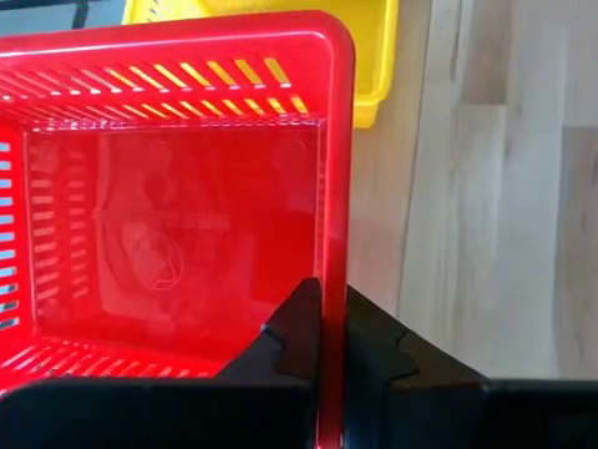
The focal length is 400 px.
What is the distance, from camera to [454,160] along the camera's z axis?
359 millimetres

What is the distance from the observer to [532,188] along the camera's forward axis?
33.5cm

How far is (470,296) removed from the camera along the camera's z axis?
13.15 inches

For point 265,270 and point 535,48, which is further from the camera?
point 535,48

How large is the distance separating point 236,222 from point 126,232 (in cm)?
5.7

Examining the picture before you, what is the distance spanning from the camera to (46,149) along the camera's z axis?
0.645ft

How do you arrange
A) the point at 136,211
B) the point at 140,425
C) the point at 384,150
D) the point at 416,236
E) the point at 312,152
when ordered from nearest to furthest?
1. the point at 140,425
2. the point at 312,152
3. the point at 136,211
4. the point at 384,150
5. the point at 416,236

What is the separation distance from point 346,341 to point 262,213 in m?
0.102

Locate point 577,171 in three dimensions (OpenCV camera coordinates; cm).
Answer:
(22.6, -4.3, 32.8)

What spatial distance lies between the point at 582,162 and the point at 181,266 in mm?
326

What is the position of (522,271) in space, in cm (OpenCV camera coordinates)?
(18.0, 3.8, 32.6)

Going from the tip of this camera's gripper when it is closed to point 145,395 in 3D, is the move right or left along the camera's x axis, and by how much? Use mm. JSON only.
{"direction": "left", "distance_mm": 22}

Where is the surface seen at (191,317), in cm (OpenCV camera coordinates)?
(-4.9, 4.3, 18.4)

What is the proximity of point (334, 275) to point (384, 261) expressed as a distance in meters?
0.141

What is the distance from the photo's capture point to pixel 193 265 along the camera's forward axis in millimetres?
182

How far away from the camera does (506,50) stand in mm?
363

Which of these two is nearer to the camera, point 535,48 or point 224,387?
point 224,387

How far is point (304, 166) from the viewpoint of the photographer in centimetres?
16.8

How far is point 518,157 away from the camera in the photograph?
0.343 m

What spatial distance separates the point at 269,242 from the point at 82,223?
9.7cm

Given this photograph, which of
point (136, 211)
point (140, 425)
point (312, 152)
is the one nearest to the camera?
point (140, 425)

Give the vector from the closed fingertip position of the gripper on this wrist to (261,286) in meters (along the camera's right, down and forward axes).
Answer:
(-0.025, 0.007, 0.065)

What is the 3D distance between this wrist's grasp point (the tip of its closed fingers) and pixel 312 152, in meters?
0.076

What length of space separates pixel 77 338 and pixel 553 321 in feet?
1.083

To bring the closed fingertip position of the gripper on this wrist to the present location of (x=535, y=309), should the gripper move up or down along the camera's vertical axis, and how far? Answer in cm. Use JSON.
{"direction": "down", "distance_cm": 4.7}

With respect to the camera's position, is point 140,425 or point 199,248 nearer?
point 140,425

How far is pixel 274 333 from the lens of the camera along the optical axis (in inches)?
2.84
